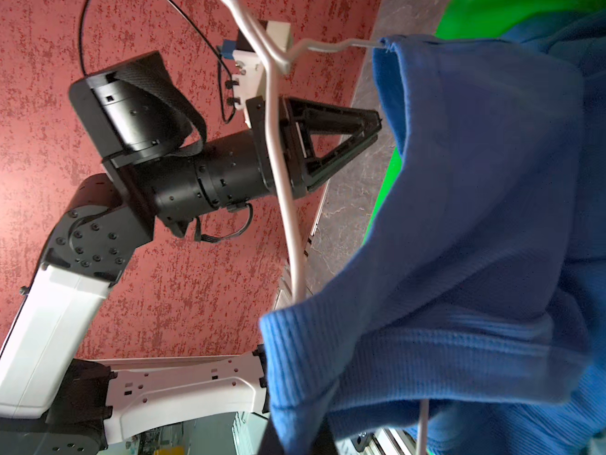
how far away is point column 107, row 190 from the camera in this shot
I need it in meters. Roughly 0.253 meters from the viewpoint.
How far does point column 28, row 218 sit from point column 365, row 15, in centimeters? Around 72.8 centimeters.
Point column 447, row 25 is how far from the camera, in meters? The depth is 0.297 meters.
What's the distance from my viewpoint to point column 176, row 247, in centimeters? Close to 65.6 centimeters.
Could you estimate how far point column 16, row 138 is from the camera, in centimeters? About 48.9 centimeters from the camera.
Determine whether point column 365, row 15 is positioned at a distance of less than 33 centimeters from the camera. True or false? false
